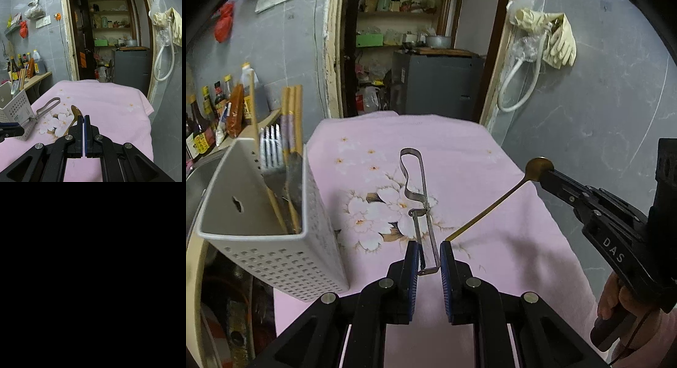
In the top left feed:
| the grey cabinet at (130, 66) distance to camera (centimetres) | 101.5 |
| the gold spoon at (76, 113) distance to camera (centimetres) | 12.6 |
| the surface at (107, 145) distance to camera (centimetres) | 6.6 |
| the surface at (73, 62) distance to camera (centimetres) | 78.7 |
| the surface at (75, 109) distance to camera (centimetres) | 12.5 |
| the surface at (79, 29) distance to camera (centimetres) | 133.0 |
